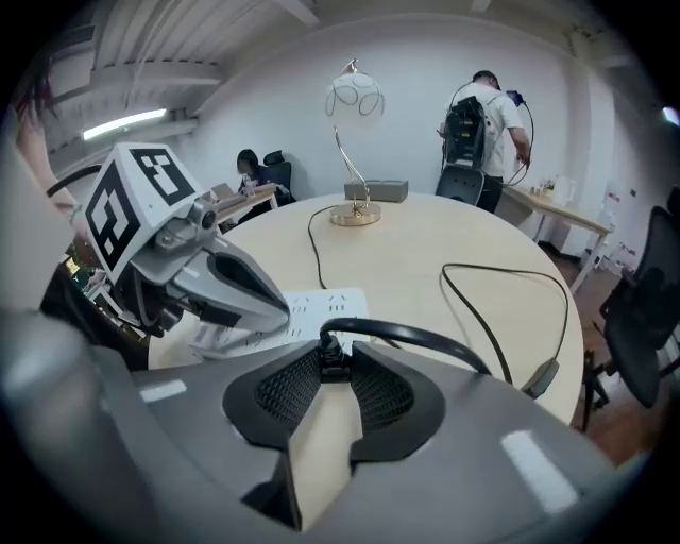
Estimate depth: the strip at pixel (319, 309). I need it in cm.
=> 16.3
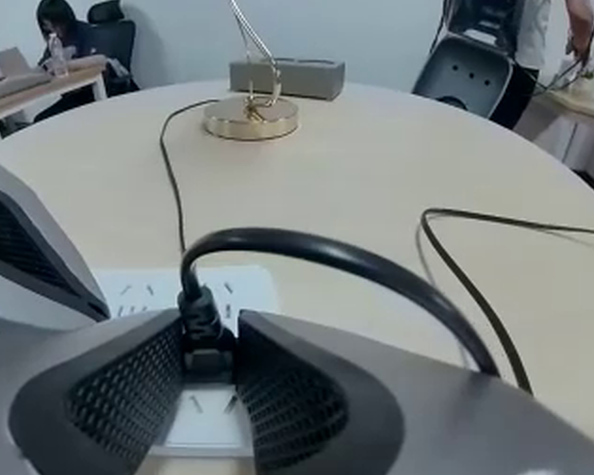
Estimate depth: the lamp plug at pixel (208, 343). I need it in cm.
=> 10.8
